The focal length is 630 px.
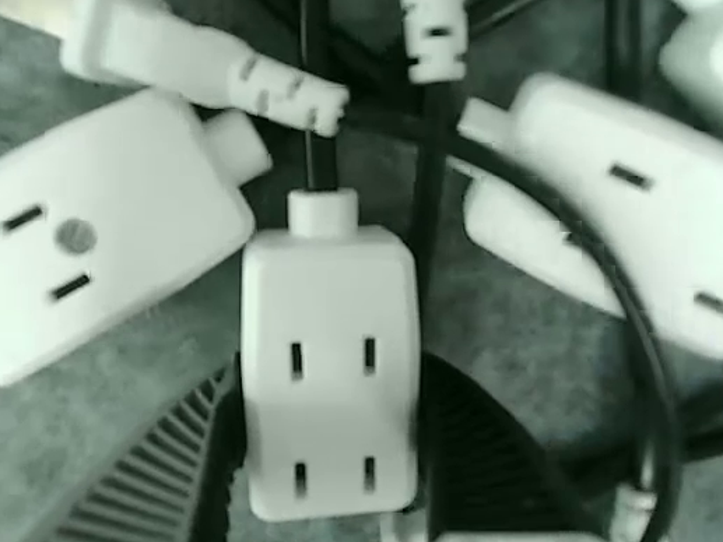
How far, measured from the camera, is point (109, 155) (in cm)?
9.9

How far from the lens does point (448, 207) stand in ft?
0.422

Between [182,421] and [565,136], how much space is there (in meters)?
0.080

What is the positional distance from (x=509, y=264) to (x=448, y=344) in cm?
2.2

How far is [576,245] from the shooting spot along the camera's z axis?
11.6cm

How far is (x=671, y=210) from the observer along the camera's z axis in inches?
4.48

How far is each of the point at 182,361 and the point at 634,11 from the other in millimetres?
109

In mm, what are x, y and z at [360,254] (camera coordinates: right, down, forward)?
(0, -3, 103)

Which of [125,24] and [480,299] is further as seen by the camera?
[480,299]

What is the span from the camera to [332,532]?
150 millimetres

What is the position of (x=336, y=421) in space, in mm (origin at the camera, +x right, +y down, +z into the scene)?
(-4, 25, 108)

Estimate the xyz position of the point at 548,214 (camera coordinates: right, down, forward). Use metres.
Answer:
(0.033, -0.010, 0.114)

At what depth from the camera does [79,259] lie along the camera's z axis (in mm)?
103

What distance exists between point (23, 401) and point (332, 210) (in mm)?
81

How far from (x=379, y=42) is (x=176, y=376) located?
0.259 ft

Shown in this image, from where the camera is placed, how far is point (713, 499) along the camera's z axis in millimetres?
159

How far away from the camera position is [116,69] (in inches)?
3.80

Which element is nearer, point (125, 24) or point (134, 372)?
point (125, 24)

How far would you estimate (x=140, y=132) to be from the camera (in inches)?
3.88

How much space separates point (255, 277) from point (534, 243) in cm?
5.2
